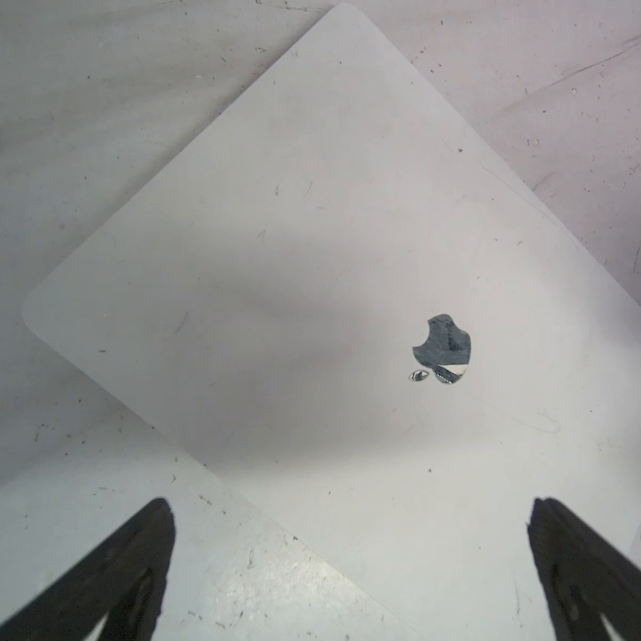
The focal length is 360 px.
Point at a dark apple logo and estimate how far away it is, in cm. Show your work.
Position in the image: (443, 352)
Edges: (429, 367), (461, 329)
Span in the image = √((461 − 429)² + (367 − 329)²) = 50 px
Actual span ≈ 2.6 cm
Distance = focal length × actual span ÷ span in the image = 360 × 2.6 ÷ 50 = 18.7 cm
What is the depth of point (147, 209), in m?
0.160
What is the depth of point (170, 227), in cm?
16.1
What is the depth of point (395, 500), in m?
0.168
